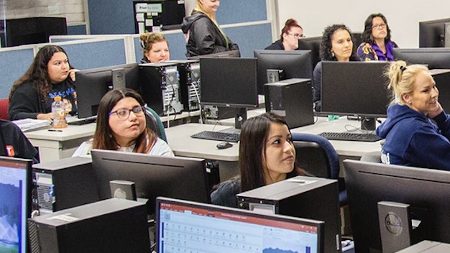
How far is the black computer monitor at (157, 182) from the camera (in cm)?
284.6
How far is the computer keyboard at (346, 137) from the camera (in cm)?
500.4
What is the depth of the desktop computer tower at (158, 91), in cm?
564.8
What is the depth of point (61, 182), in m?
3.10
